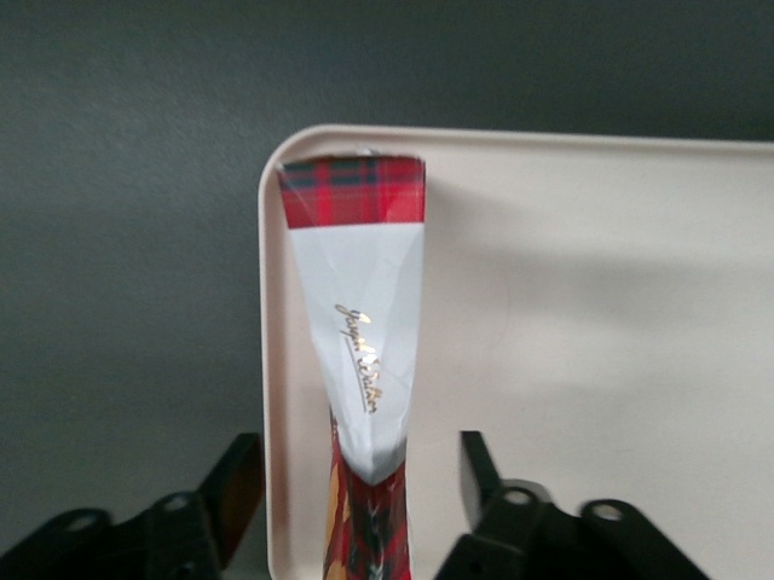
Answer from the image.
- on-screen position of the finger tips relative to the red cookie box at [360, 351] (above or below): Below.
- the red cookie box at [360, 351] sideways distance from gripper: 0.4 centimeters right.
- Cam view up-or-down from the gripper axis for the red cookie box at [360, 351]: Up.
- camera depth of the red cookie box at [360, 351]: 13.6 centimeters.
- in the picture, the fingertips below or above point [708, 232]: Below.
